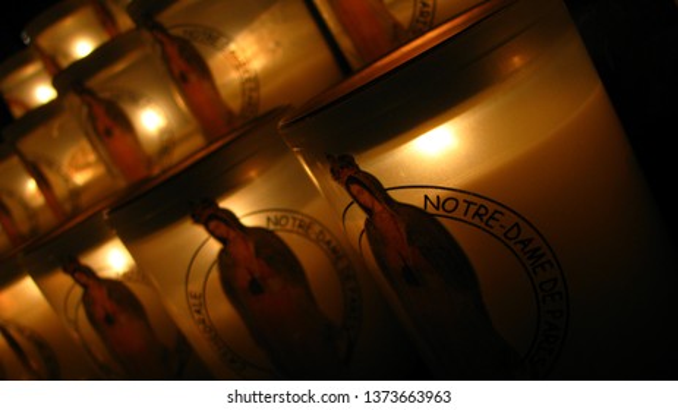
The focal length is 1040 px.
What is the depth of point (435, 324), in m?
0.206
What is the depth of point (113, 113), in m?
0.292
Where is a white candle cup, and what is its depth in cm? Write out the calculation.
Location: (280, 278)
Edge pixels: (166, 179), (409, 378)
Size in the image = sqrt((409 - 166)**2 + (378 - 179)**2) = 314 px
Actual size ~ 7.2 cm
Depth = focal length * actual size / size in the image = 1040 * 7.2 / 314 = 23.8 cm
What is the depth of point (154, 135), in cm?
29.1
